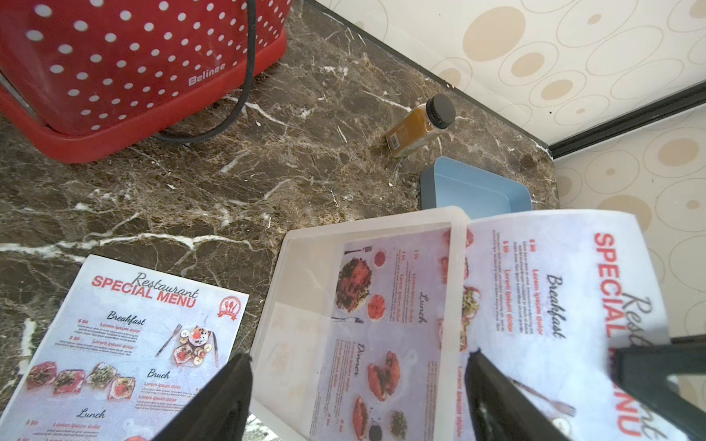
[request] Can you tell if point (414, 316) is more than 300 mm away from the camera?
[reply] No
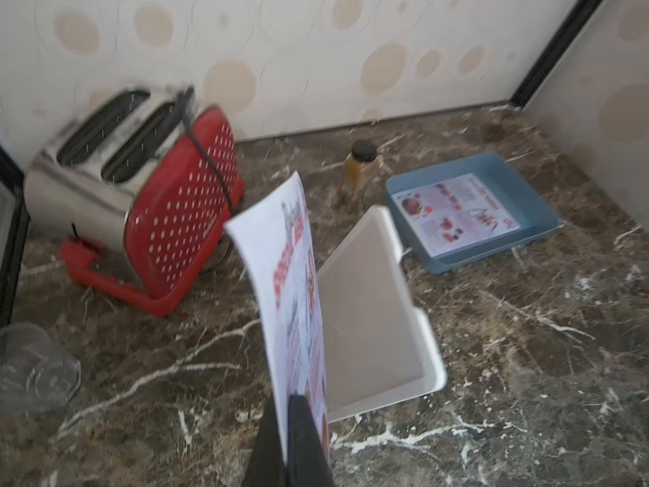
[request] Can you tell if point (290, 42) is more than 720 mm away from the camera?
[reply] No
